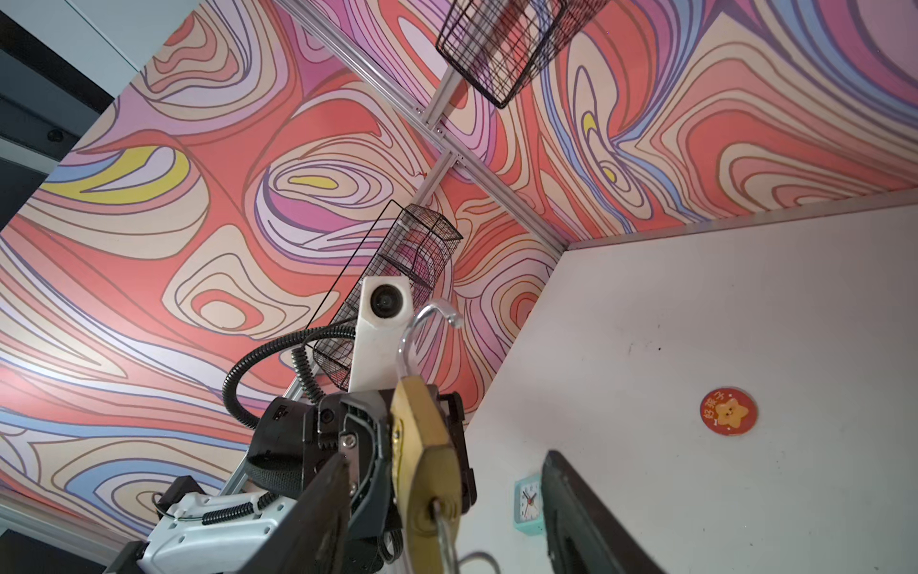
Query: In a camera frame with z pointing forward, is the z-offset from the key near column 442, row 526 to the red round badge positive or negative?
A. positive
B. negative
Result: A
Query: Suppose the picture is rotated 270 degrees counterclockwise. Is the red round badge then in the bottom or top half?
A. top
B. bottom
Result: B
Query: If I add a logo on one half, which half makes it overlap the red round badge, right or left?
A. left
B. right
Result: B
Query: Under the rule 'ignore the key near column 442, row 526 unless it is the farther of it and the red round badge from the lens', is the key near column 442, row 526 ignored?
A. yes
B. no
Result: A
